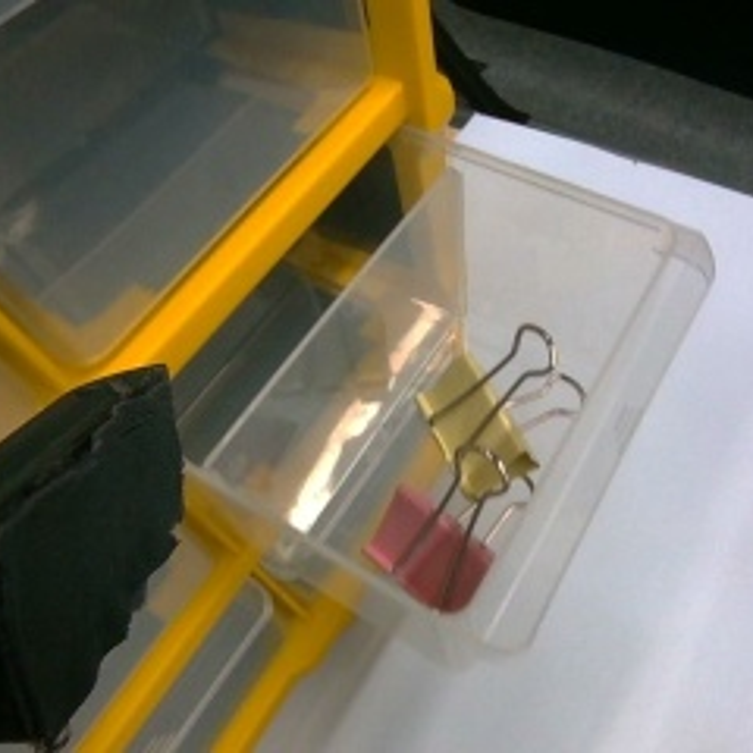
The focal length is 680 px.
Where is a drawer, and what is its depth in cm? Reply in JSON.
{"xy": [528, 277], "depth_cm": 22.1}
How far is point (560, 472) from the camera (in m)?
0.15
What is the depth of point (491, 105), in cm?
115.2
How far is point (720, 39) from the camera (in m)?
1.13
